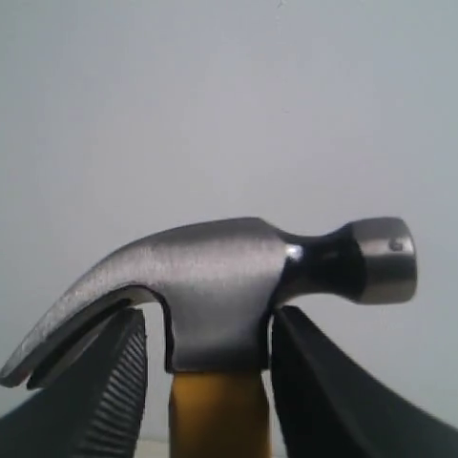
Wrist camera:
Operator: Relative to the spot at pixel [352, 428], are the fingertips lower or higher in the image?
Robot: Higher.
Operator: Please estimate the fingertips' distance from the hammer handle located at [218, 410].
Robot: Approximately 0.7 inches.
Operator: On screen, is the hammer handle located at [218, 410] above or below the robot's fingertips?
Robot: Below.
